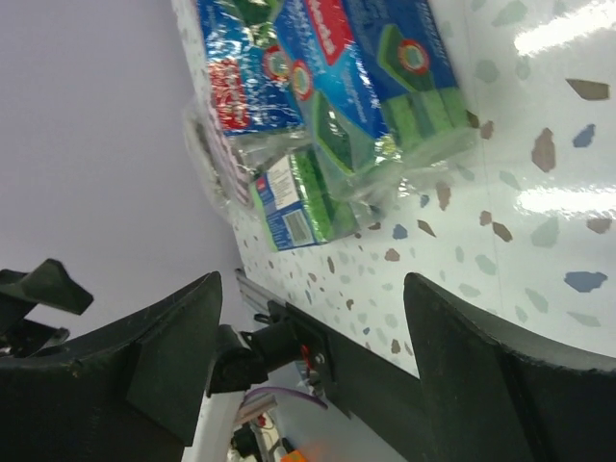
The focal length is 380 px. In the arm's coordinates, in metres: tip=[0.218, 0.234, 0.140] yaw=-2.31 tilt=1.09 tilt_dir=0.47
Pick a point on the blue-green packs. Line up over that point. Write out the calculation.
Blue-green packs: pixel (385, 106)
Spot straight below the gripper: (522, 209)
Gap right in the image ≈ -0.050 m
Gap up in the image ≈ 0.049 m
Image right, in the arm's axes = (cos(yaw), sin(yaw)) = (cos(-2.31), sin(-2.31)) = (-0.674, -0.739)
Image up, in the arm's axes = (-sin(yaw), cos(yaw)) = (0.739, -0.674)
Move = gap right × image right + gap up × image up = -0.050 × (-0.674, -0.739) + 0.049 × (0.739, -0.674) = (0.070, 0.004) m
New position = tip + move = (0.218, 0.234) + (0.070, 0.004) = (0.288, 0.238) m
Distance to move = √(0.070² + 0.004²) = 0.070 m
Lined up to begin with (within 0.02 m)? 0.070 ≥ 0.02, so no
